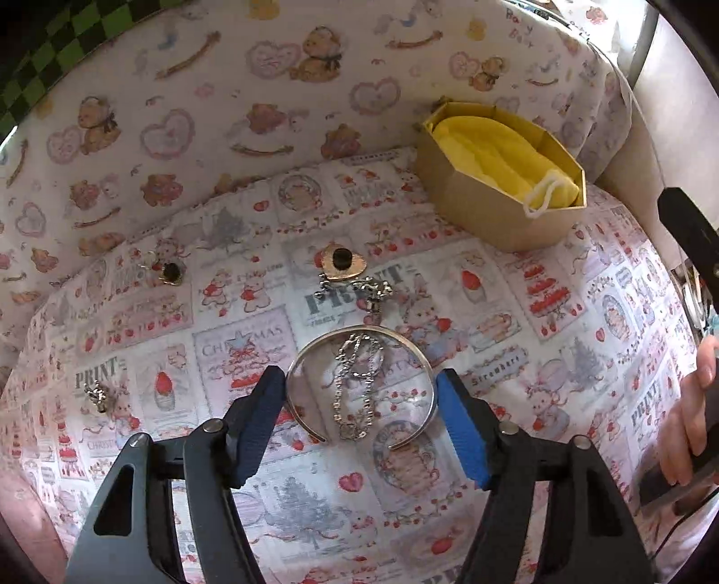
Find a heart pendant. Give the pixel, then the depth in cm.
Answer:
[343,266], 14.4 cm

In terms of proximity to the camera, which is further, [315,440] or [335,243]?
[335,243]

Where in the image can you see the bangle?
[314, 350]

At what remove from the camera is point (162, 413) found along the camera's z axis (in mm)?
107

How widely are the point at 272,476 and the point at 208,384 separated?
0.176 ft

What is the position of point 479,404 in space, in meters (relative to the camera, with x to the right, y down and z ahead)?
(0.042, 0.037, 0.085)

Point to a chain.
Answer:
[355,386]

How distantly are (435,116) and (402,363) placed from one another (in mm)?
161

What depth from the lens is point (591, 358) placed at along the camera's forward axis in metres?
0.122

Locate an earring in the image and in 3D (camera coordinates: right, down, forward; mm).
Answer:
(172, 272), at (-112, -17, 140)

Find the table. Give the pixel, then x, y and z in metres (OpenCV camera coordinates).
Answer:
[539,359], at (0.099, 0.032, 0.124)

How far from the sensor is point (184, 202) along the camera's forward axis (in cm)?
15.8

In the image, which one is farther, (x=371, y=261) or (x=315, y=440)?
(x=371, y=261)

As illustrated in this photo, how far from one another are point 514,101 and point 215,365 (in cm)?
29.9

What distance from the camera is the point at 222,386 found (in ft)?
0.384

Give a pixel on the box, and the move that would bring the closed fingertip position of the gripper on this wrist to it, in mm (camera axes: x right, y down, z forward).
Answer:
(485, 211), offset (72, -84, 7)

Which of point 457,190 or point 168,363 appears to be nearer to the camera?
point 168,363

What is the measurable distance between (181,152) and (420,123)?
168 mm

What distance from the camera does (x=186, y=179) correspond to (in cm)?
14.4

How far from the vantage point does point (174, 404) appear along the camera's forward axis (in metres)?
0.110

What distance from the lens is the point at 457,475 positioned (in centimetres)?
10.1

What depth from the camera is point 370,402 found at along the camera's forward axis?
0.390ft

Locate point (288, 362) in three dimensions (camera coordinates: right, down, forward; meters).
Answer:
(-0.033, 0.029, 0.125)
